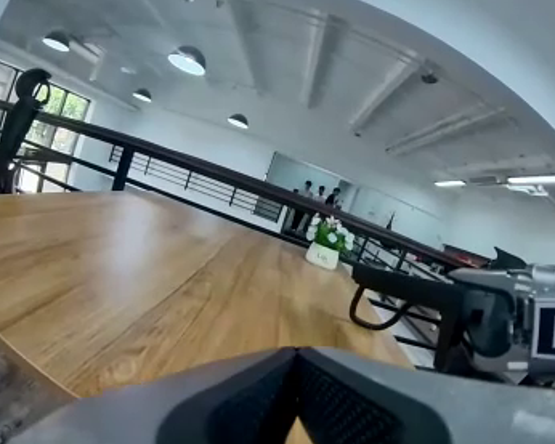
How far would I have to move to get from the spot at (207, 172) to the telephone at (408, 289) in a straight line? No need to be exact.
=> Approximately 105 cm.
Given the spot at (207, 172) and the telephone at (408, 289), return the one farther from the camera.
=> The spot at (207, 172).
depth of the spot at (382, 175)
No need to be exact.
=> Approximately 540 cm.
